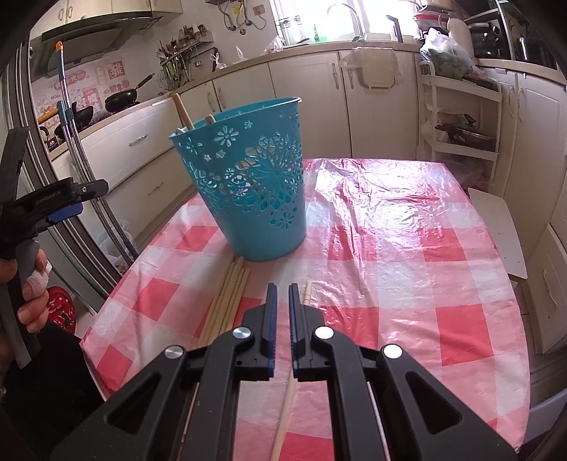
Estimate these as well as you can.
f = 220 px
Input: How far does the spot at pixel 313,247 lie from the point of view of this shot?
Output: Its depth is about 25 cm.
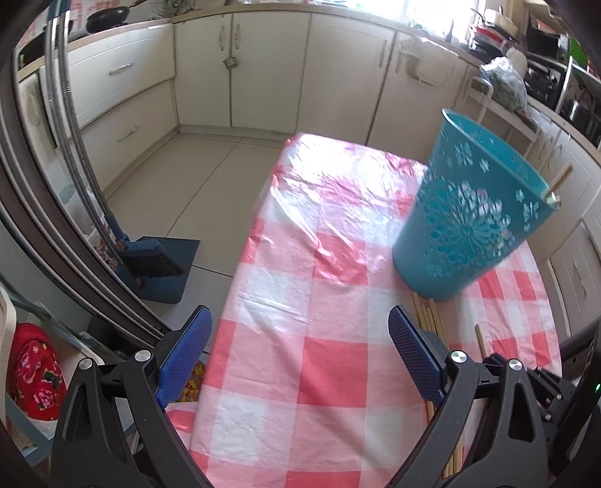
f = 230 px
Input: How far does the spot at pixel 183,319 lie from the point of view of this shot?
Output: Its depth is about 58 cm.
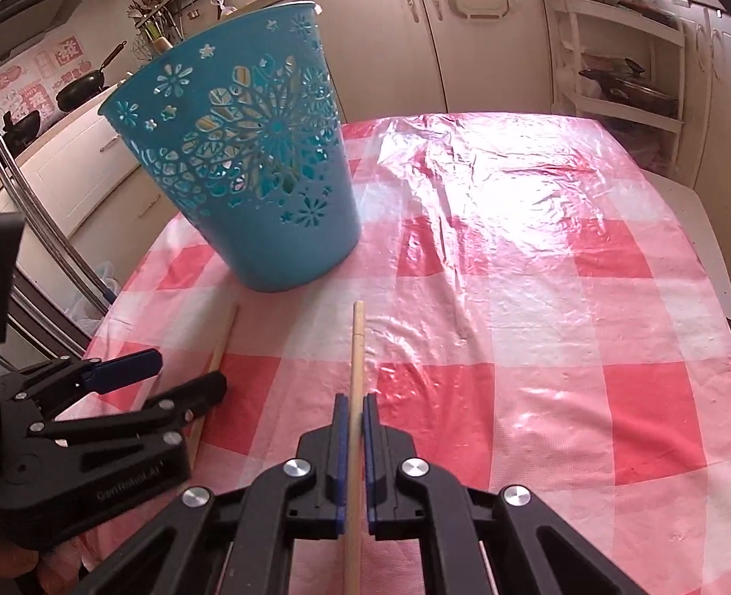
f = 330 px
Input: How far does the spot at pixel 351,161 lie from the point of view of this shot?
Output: Its depth is about 31 cm.
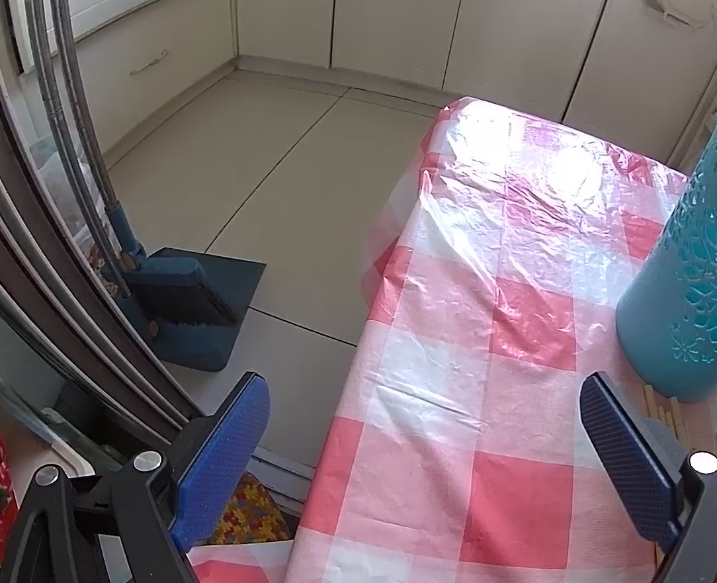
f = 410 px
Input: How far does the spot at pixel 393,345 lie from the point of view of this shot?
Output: Its depth is about 22 cm.
